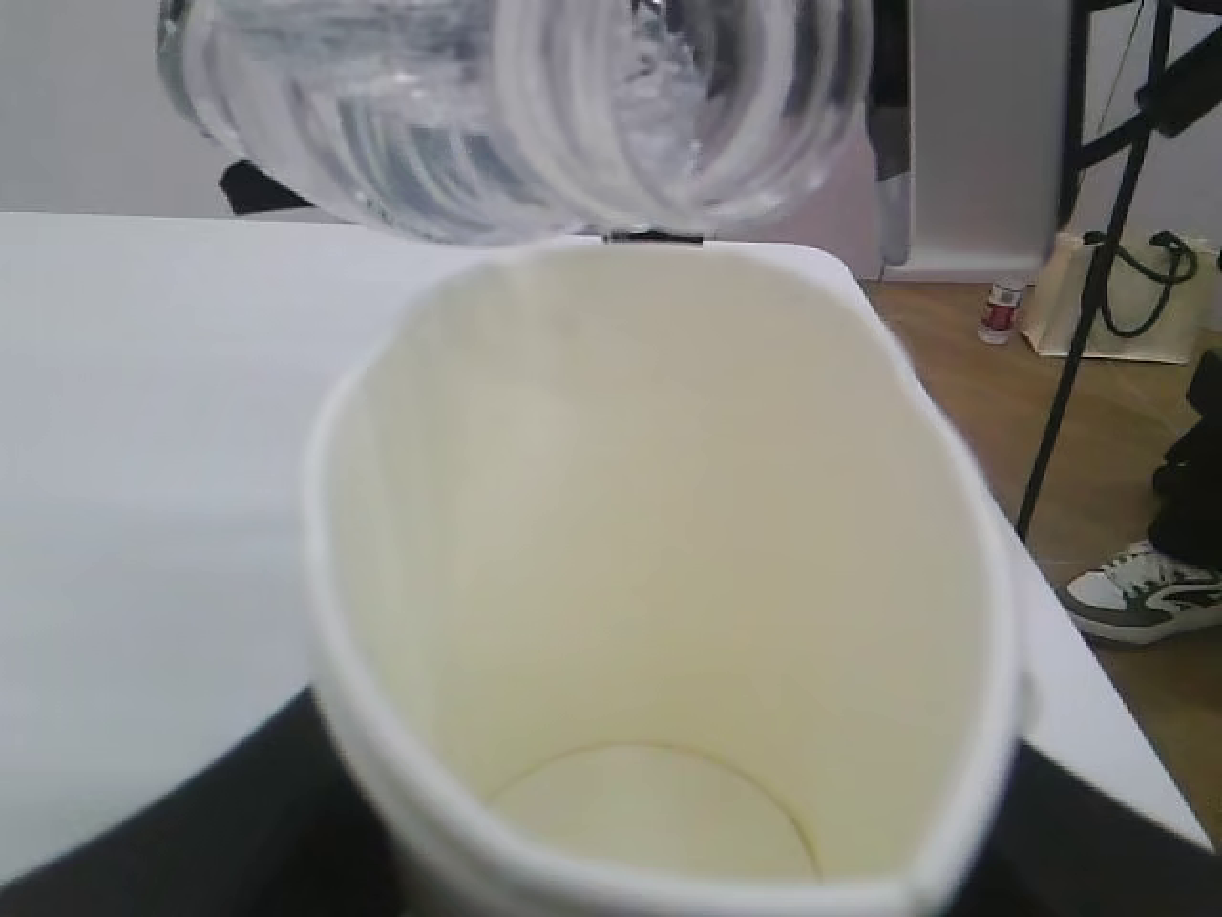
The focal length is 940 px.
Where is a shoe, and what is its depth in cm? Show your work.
Pixel: (1148, 597)
Edge pixels: (1131, 548), (1155, 640)
Size in pixels = sqrt((1155 - 1131)^2 + (640 - 548)^2) = 95 px
True size ≈ 11.5 cm
Distance = focal length * true size / size in pixels = 940 * 11.5 / 95 = 113.8 cm
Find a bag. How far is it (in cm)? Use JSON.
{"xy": [1152, 316], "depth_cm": 179.0}
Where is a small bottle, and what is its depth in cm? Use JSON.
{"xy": [1003, 304], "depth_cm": 186.5}
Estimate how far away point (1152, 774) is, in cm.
23.7
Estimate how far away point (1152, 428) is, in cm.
161.5
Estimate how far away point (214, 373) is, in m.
0.367
